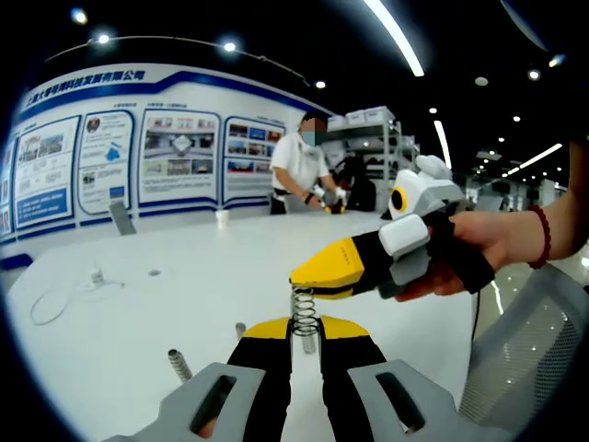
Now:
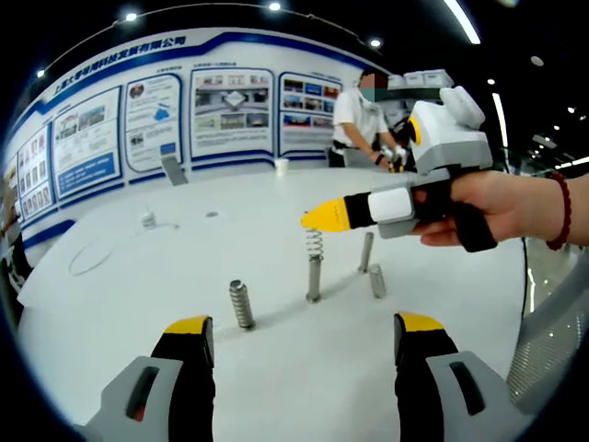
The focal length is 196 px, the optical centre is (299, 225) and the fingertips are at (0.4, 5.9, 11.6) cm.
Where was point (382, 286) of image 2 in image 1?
[312, 343]
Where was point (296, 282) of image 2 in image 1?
[230, 346]
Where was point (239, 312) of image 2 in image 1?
[182, 375]
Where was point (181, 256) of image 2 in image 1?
[128, 318]
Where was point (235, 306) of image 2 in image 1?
[176, 370]
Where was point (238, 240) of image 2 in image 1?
[178, 303]
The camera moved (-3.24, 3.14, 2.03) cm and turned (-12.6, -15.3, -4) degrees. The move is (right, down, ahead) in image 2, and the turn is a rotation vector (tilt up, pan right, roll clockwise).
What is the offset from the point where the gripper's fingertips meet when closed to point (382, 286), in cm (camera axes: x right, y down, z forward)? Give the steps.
Same point in image 1: (312, 343)
Lens distortion: too large to triangulate
Depth by eye ≈ 22.0 cm
Right of the camera ≈ 10.3 cm
Down from the camera ≈ 7.6 cm
From the fingertips = (right, down, depth) - fingertips = (10.3, 7.6, 22.0) - (0.4, 5.9, 11.6) = (9.9, 1.7, 10.4) cm
Between the fingers? no
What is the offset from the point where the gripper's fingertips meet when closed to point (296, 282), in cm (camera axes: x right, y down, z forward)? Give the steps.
Same point in image 1: (230, 346)
Lens distortion: too large to triangulate
Depth by eye ≈ 24.1 cm
Right of the camera ≈ -0.4 cm
Down from the camera ≈ 7.2 cm
From the fingertips = (right, down, depth) - fingertips = (-0.4, 7.2, 24.1) - (0.4, 5.9, 11.6) = (-0.8, 1.3, 12.5) cm
Between the fingers? no
